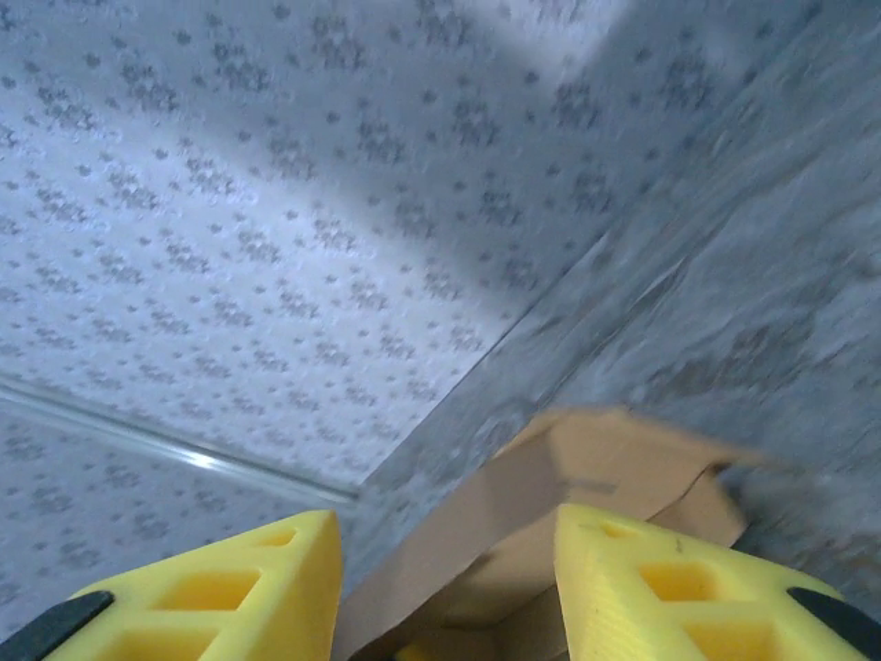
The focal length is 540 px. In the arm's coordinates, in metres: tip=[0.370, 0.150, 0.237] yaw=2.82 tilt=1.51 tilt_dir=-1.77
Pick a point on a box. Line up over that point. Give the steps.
Box: pixel (592, 462)
Where the gripper would land: right of the picture
Offset right in the picture ≈ -0.052 m
Offset up in the picture ≈ 0.101 m
Picture right, in the arm's axes = (cos(yaw), sin(yaw)) = (cos(2.82), sin(2.82)) = (-0.949, 0.316)
Picture up, in the arm's axes = (-sin(yaw), cos(yaw)) = (-0.316, -0.949)
Move = offset right * picture right + offset up * picture up = -0.052 * (-0.949, 0.316) + 0.101 * (-0.316, -0.949) = (0.017, -0.112) m
Target = tip + move = (0.370, 0.150) + (0.017, -0.112) = (0.387, 0.038) m
Distance to move = sqrt(0.017^2 + (-0.112)^2) = 0.113 m
Lined up to begin with (within 0.02 m)? 0.113 >= 0.02, so no
